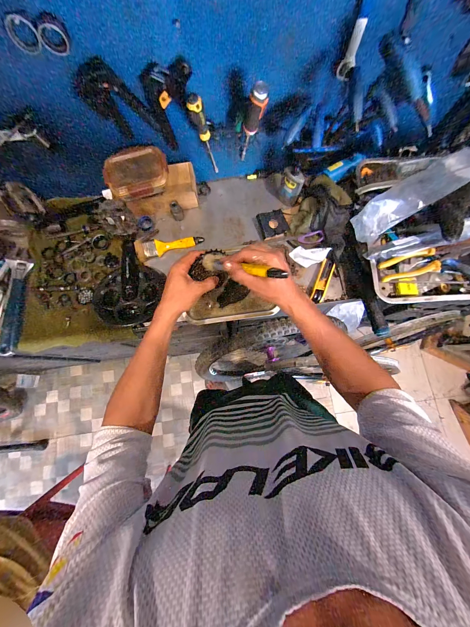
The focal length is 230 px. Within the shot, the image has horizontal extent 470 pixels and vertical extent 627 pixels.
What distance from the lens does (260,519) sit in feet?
0.665

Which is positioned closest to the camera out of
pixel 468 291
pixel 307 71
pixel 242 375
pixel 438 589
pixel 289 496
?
pixel 438 589

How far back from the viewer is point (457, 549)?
0.164 m

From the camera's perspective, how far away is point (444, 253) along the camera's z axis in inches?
21.42

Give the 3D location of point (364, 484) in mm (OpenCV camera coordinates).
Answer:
(119, 157, 216)

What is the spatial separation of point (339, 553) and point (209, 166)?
759 millimetres

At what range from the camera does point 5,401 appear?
4.226 feet

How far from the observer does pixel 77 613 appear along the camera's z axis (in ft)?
0.535

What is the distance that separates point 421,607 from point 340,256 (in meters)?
0.613

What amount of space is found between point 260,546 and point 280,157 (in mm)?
760

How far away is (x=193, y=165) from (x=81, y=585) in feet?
2.464

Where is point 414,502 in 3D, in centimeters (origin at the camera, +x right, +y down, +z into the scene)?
(14.9, 15.7, 19.6)

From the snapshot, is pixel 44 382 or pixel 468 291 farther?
pixel 44 382

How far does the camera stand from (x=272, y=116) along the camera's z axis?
0.562 m

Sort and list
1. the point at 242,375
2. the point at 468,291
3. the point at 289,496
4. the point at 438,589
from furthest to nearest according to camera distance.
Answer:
the point at 242,375
the point at 468,291
the point at 289,496
the point at 438,589

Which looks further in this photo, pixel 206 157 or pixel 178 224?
pixel 178 224

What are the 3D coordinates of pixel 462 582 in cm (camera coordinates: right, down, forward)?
(14.5, 17.2, 15.0)

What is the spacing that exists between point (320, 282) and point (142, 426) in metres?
0.522

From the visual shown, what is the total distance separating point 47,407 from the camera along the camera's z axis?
136.0 centimetres

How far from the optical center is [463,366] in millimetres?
1375

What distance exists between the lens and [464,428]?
1.249m

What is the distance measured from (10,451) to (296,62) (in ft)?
6.314

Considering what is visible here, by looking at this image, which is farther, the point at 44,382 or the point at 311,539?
the point at 44,382
